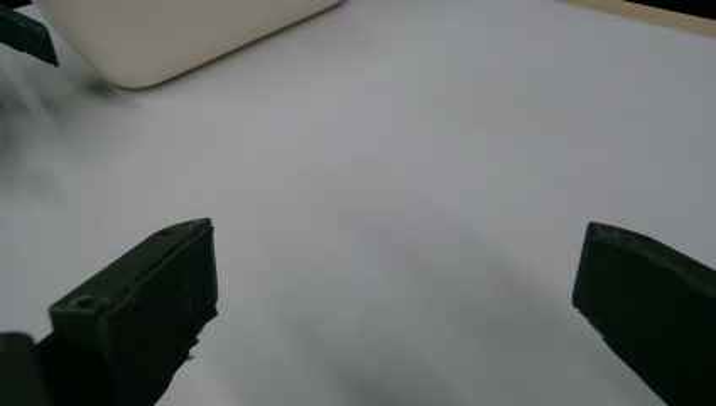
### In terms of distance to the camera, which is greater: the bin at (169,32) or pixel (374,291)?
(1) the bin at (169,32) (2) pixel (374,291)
(1)

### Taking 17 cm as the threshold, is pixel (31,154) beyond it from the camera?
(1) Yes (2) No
(1)

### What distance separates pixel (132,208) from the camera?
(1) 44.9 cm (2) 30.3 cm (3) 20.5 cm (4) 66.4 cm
(3)

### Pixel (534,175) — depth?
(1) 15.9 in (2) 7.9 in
(2)

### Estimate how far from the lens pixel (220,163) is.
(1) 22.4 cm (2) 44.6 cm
(1)

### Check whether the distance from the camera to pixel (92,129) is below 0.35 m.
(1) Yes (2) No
(1)

